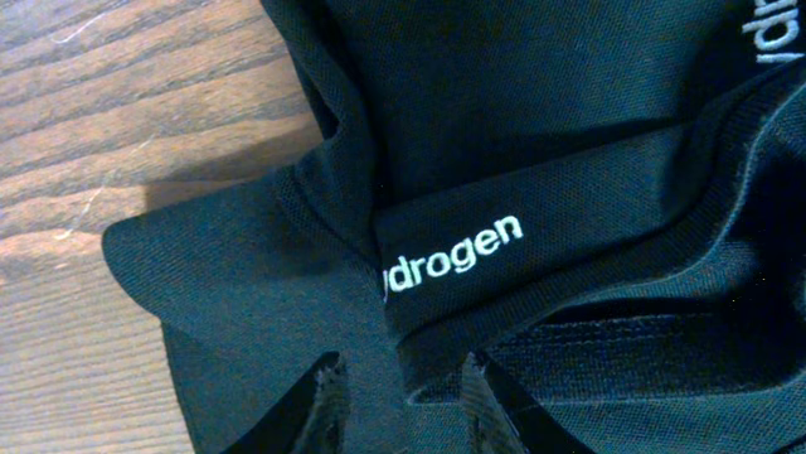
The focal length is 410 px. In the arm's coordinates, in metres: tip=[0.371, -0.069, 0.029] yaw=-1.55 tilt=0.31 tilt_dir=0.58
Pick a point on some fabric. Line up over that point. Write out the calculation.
Fabric: pixel (535, 215)
Going straight down, the gripper lands at: (407, 359)
Gap right in the picture ~ 0.031 m
Gap up in the picture ~ 0.035 m
Picture right, in the arm's axes = (cos(yaw), sin(yaw)) = (cos(-1.55), sin(-1.55)) = (0.021, -1.000)
Picture up, in the arm's axes = (-sin(yaw), cos(yaw)) = (1.000, 0.021)
Move = gap right * picture right + gap up * picture up = 0.031 * (0.021, -1.000) + 0.035 * (1.000, 0.021) = (0.036, -0.030) m
Target = tip + move = (0.371, -0.069) + (0.036, -0.030) = (0.407, -0.099) m
Length of the move = sqrt(0.036**2 + (-0.030)**2) = 0.047 m
Lined up before moving (within 0.02 m)? 0.047 >= 0.02, so no
